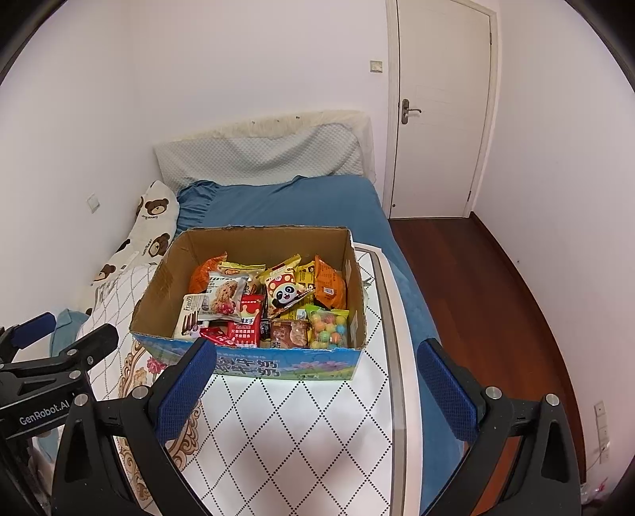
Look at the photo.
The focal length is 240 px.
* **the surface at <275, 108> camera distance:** 1489 millimeters
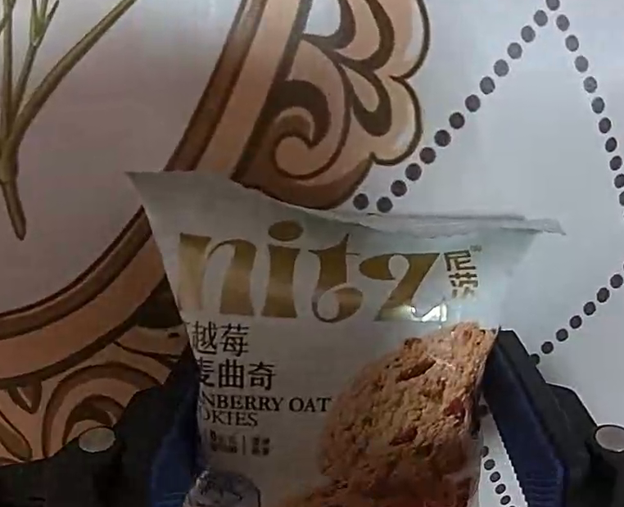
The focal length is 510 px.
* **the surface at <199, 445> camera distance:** 94 millimeters
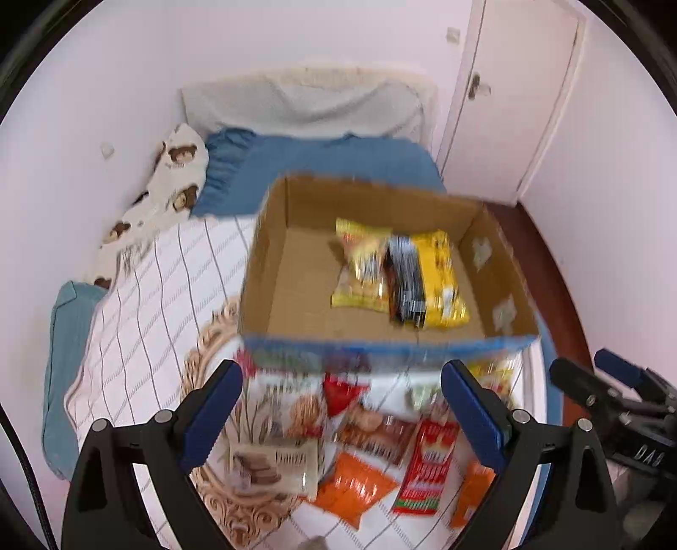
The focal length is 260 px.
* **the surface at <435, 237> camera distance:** 402 millimeters
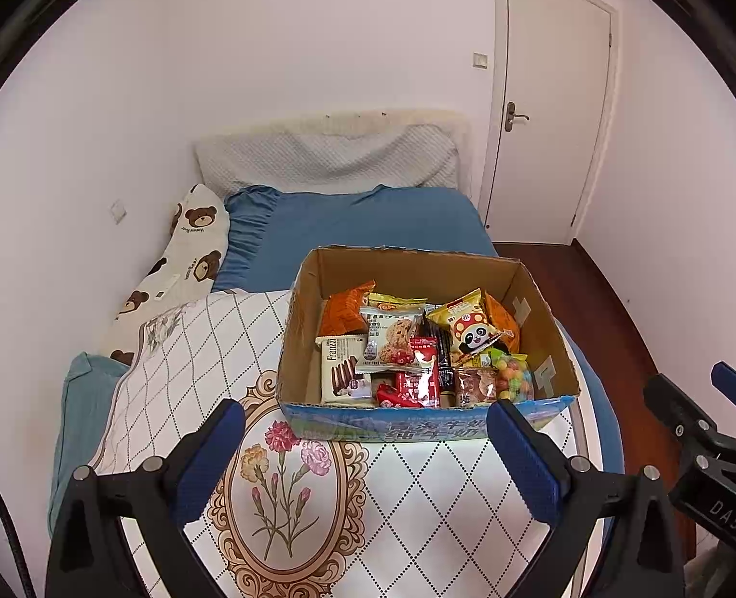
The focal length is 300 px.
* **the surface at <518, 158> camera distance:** 1704 millimeters
